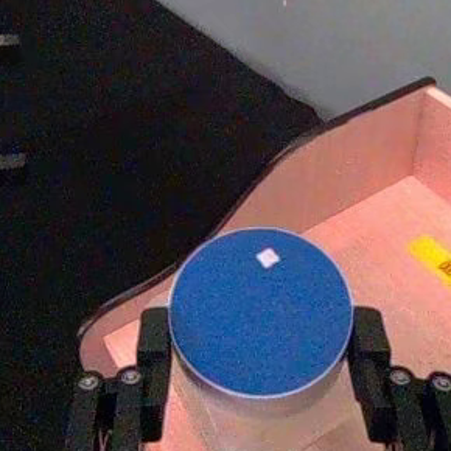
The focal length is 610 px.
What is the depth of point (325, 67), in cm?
47.9
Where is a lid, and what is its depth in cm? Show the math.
Position in the image: (262, 313)
Opposite edges: (168, 313), (353, 313)
Apparent span = 353 − 168 = 185 px
Real span ≈ 4.6 cm
Depth = focal length × real span ÷ apparent span = 610 × 4.6 ÷ 185 = 15.2 cm
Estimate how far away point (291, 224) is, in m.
0.281
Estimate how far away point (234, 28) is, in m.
0.575
